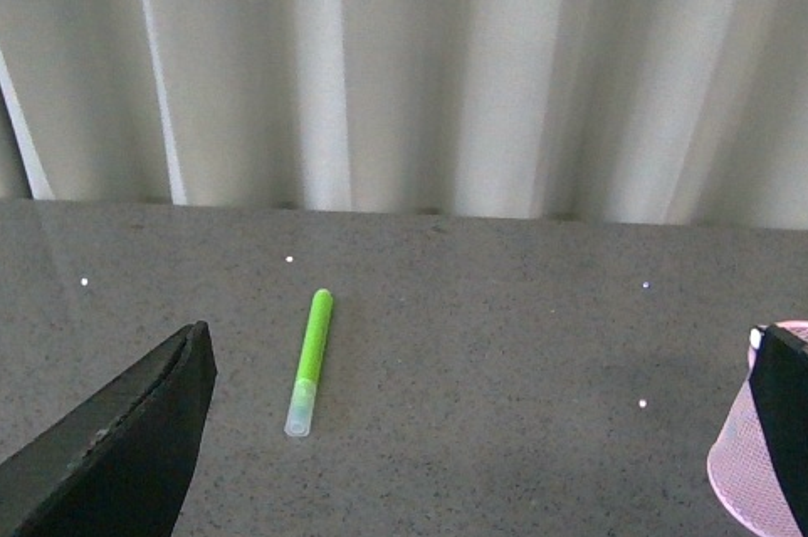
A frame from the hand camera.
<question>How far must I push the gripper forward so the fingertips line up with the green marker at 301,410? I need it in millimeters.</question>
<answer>Approx. 233 millimetres.</answer>
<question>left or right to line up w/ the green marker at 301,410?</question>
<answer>Left for the green marker at 301,410.</answer>
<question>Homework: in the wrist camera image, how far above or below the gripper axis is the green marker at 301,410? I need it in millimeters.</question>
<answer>259 millimetres down in the tool frame.</answer>
